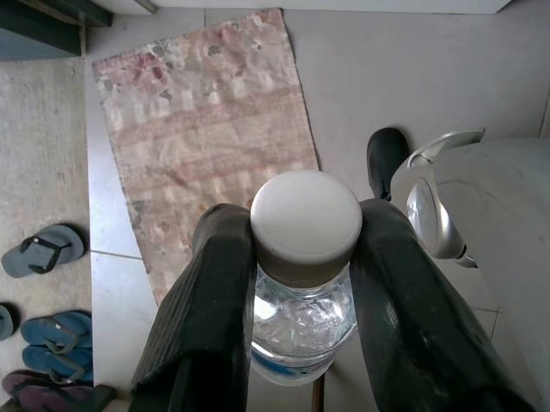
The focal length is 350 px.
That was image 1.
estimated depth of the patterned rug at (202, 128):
680 millimeters.
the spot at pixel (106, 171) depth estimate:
732 millimeters.
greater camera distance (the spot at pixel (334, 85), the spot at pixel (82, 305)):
The spot at pixel (82, 305).
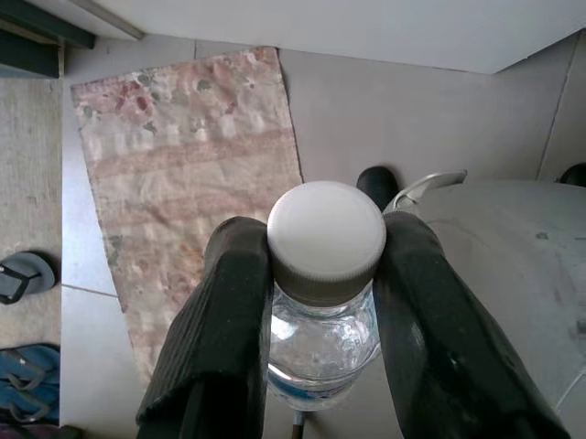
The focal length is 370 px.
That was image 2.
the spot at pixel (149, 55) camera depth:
653 millimeters.
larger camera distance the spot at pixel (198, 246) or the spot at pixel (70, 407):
The spot at pixel (70, 407).
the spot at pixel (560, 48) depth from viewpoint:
555 millimeters.
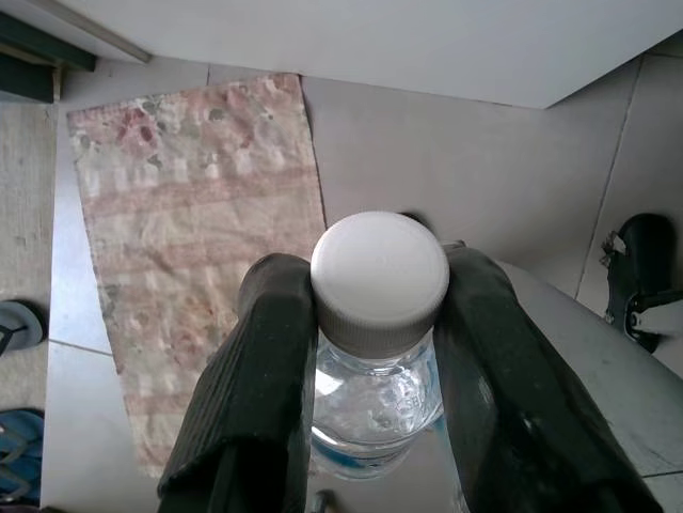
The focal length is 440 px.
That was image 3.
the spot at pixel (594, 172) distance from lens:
594 millimeters.
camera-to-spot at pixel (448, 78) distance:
514 millimeters.
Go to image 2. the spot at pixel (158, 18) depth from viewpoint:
540 millimeters.
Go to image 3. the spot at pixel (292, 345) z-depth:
64 millimeters.
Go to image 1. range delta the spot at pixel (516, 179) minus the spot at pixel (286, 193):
92 millimeters.
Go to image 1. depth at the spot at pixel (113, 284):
781 millimeters.
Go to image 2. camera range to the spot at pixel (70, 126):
701 millimeters.
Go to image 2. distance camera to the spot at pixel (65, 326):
789 millimeters.
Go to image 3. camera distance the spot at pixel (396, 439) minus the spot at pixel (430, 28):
-243 millimeters.
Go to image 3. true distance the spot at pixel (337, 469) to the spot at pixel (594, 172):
604 millimeters.
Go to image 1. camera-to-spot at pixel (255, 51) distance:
634 millimeters.
